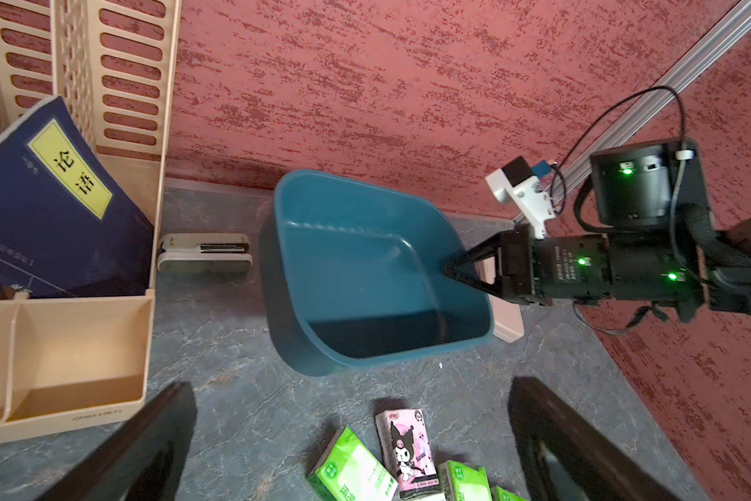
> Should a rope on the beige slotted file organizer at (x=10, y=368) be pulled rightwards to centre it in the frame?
yes
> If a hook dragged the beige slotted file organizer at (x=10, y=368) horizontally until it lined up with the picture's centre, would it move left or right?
right
